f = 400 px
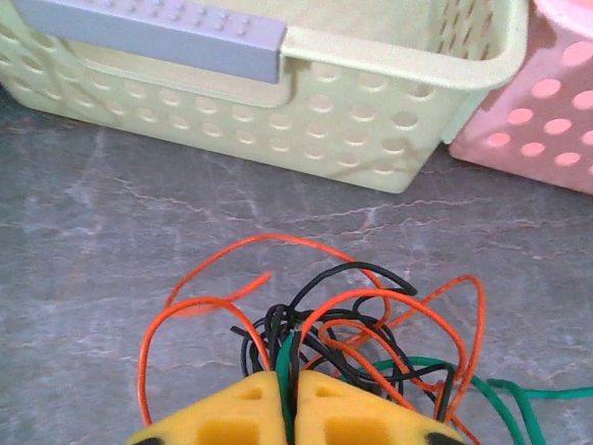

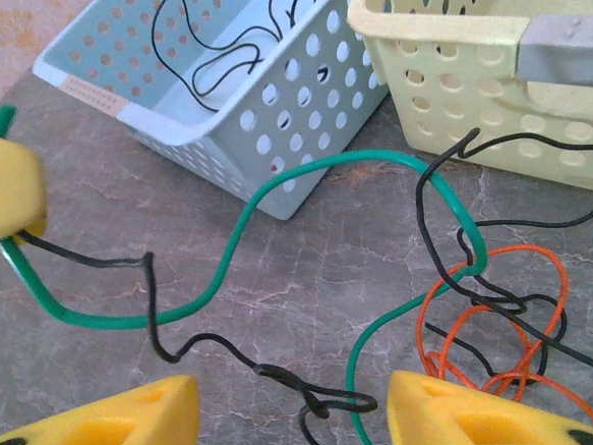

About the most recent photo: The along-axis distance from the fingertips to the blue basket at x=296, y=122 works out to 12.0 centimeters.
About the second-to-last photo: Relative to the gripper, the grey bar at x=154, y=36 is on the left.
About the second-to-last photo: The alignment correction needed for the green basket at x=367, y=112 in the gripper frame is 2.6 centimeters right and 5.3 centimeters up.
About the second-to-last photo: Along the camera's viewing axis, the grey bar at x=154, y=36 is 11.1 centimeters out.
